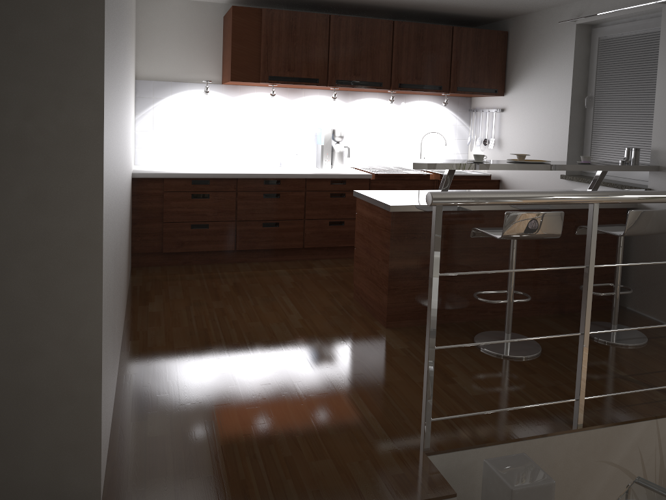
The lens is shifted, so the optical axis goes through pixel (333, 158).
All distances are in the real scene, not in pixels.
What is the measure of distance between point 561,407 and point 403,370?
782 millimetres

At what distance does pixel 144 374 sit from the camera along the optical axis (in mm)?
2863

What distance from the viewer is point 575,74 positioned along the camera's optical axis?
15.7 feet

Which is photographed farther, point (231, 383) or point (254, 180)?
point (254, 180)

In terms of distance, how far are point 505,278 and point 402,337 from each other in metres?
0.88

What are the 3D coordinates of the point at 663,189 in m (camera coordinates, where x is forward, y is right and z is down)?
(3.92, 2.27, 0.21)

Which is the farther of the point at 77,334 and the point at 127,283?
the point at 127,283

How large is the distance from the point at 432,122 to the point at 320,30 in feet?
5.84

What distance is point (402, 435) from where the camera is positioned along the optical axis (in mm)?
2396

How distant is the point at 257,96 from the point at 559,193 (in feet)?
12.1

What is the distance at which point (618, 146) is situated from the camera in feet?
14.7

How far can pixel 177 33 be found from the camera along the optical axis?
209 inches

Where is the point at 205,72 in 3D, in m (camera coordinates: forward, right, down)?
(5.41, -1.21, -0.82)

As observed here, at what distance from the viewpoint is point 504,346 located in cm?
333

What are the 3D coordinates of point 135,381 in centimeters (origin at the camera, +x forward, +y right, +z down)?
(278, -96, 109)

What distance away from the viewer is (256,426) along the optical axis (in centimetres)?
243

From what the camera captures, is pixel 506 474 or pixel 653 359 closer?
pixel 506 474

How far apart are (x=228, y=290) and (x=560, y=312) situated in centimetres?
240

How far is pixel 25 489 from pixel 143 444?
50cm

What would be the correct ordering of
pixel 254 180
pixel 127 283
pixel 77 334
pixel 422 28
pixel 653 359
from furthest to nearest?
pixel 422 28 → pixel 254 180 → pixel 127 283 → pixel 653 359 → pixel 77 334

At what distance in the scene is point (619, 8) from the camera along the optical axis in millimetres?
4303

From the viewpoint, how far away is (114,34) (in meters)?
2.23

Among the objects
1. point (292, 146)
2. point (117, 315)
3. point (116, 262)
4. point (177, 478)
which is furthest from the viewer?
point (292, 146)
